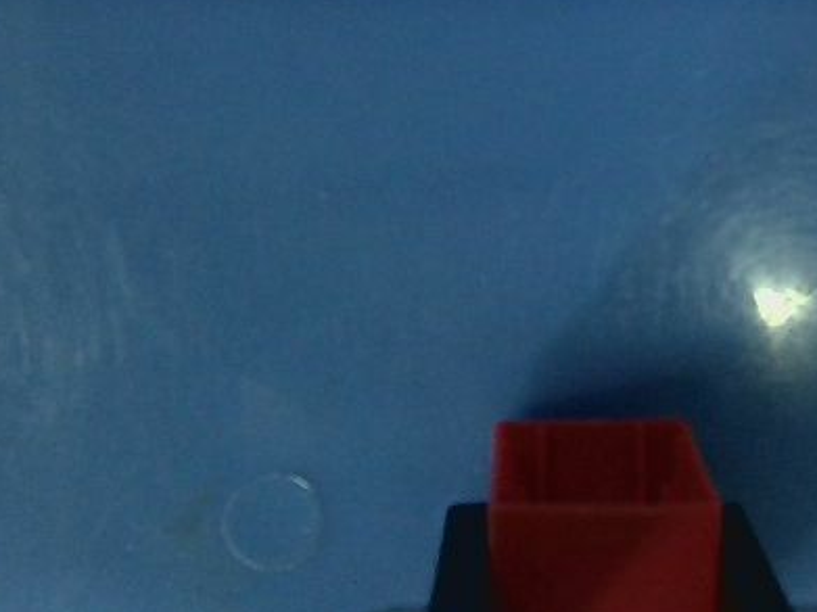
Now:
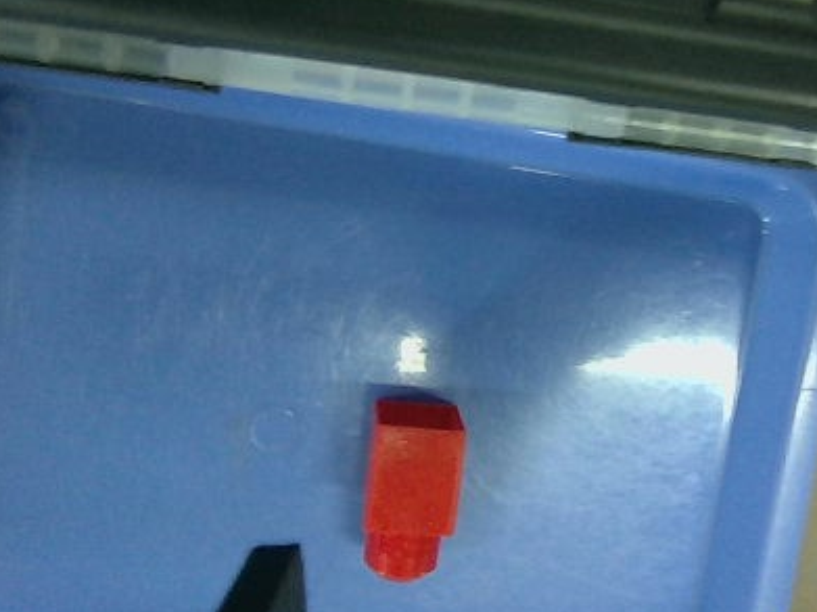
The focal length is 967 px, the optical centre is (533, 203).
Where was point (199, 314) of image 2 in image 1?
[65, 289]
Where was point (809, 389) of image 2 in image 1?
out of view
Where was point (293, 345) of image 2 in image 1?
[287, 331]
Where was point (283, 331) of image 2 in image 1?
[258, 301]
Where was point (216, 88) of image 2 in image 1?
out of view
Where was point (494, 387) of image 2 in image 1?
[745, 362]
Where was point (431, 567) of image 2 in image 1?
out of view
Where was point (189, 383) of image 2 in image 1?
[71, 446]
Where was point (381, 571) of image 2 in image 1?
out of view
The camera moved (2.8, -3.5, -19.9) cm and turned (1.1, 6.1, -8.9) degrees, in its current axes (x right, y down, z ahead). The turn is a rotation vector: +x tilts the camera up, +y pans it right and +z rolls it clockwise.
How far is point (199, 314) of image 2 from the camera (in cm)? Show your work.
In image 1: (65, 289)
Lens distortion: small
With the camera's turn undone = (65, 289) rotated by (-1.1, -6.1, 8.9) degrees = (-80, 227)
Disparity in x = -80 − 199 = -279 px
Pixels from centre = -80 − 533 = -613 px
Depth = (focal length × move right − pixels from centre × move ahead) ÷ disparity = (967 × 2.8 − (-613) × (-19.9)) ÷ (-279) = (2707.6 − 12198.7) ÷ (-279) = -9491.1 ÷ (-279) = 34.0 cm
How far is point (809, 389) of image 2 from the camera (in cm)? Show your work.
In image 1: out of view, so can't triangulate
Estimated depth ≈ 36.1 cm
